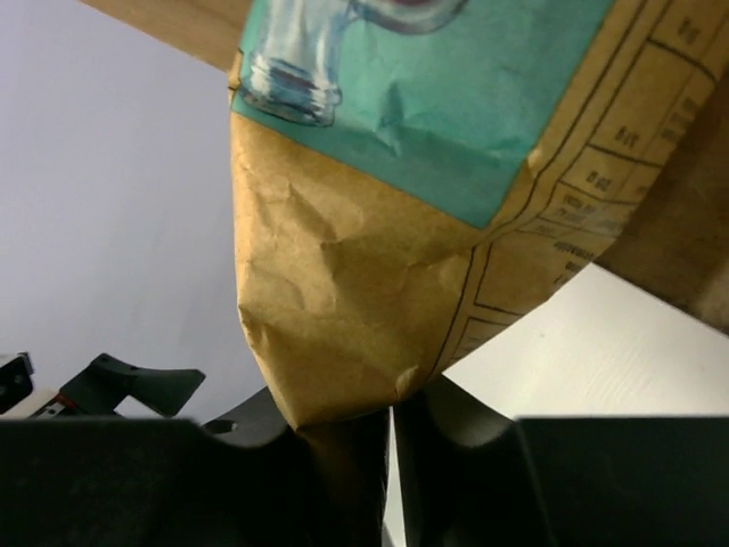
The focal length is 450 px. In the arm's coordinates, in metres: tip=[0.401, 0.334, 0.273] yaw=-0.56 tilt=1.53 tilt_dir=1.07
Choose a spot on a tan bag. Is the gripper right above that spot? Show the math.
Tan bag: at (376, 262)
Going straight down, the gripper lands: right of the image
Offset right in the image ≈ 0.069 m, ignoring height (the point only appears left of the landing spot because of the viewpoint)
Offset up in the image ≈ -0.030 m
Image right, in the arm's axes = (cos(yaw), sin(yaw)) = (cos(-0.56), sin(-0.56)) = (0.847, -0.531)
Image up, in the arm's axes = (-sin(yaw), cos(yaw)) = (0.531, 0.847)
Move = offset right * image right + offset up * image up = 0.069 * (0.847, -0.531) + (-0.030) * (0.531, 0.847) = (0.043, -0.062) m
Target = tip + move = (0.401, 0.334) + (0.043, -0.062) = (0.444, 0.272) m
Distance to move = sqrt(0.043^2 + (-0.062)^2) = 0.075 m
Lined up (within 0.02 m)? 0.075 >= 0.02, so no
